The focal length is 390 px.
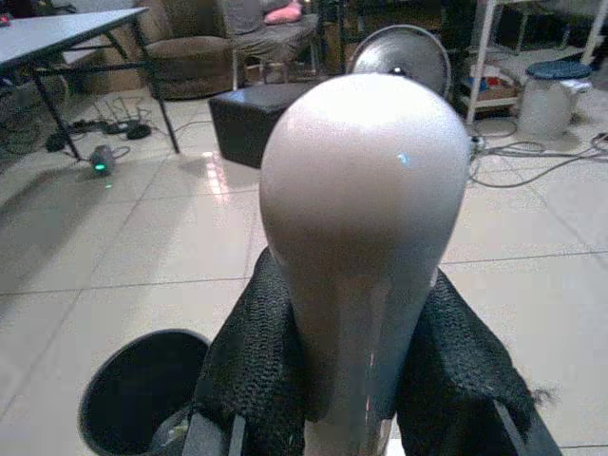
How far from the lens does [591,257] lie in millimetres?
1063

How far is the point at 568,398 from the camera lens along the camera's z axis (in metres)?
0.785

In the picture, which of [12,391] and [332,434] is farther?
[12,391]

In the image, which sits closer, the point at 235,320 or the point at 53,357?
the point at 235,320

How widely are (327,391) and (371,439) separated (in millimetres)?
24

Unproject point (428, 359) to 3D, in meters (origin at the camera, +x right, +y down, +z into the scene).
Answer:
(0.019, 0.021, 0.062)

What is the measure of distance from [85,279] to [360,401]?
1.272 metres

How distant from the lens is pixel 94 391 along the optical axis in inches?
23.82

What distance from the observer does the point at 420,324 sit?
0.213 feet

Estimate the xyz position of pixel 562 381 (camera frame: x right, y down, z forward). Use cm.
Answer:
(53.7, 31.8, 81.1)

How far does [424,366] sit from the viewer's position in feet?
0.206

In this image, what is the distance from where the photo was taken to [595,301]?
0.951 meters

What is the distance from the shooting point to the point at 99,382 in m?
0.616

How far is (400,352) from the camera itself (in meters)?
0.060

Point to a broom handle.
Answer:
[353,237]

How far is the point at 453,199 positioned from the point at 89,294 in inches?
48.51

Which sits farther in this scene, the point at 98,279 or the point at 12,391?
the point at 98,279

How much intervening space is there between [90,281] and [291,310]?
1252 millimetres
